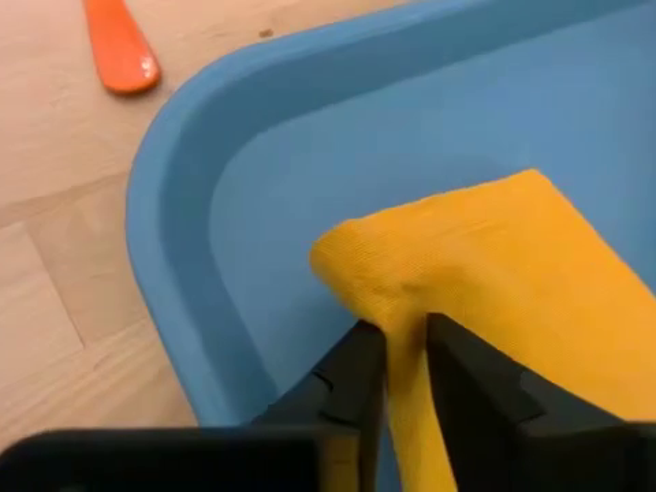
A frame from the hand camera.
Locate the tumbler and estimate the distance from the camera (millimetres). This image doesn't seem to have a tumbler in it.
